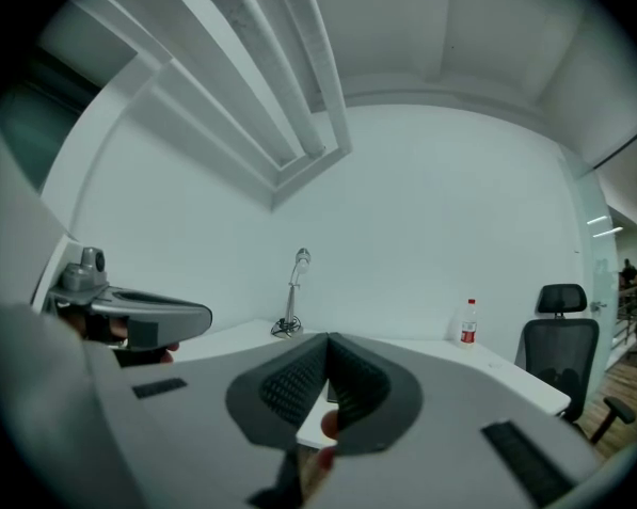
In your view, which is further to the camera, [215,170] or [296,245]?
[296,245]

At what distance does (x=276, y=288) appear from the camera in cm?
96.3

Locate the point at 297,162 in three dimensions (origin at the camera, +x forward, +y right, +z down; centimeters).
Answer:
(108.5, -16.0, -67.3)

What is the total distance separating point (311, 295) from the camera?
0.89 meters

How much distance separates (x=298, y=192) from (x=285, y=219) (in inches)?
7.88

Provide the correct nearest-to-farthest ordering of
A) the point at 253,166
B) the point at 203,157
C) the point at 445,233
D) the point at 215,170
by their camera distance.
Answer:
the point at 203,157, the point at 215,170, the point at 445,233, the point at 253,166

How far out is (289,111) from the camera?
0.69 metres

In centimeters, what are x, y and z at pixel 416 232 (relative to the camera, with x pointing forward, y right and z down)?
(75.8, 51.3, -11.7)

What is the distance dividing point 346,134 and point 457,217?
2.607ft

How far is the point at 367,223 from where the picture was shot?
850 mm

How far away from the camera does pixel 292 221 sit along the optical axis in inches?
39.57

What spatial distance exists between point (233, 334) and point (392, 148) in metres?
1.37

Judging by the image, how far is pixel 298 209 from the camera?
1.01 metres

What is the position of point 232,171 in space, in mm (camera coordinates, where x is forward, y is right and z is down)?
(739, -457, -435)

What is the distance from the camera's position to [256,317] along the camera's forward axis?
928mm

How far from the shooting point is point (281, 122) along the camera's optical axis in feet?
2.74

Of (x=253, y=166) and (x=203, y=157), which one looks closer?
(x=203, y=157)

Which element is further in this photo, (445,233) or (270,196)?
(270,196)

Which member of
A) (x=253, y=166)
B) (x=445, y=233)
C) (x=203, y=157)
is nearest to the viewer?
(x=203, y=157)

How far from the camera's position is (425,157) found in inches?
31.29

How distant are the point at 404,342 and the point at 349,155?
114.7cm

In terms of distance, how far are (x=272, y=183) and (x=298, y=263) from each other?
760 millimetres

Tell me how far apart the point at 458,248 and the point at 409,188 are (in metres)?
0.42
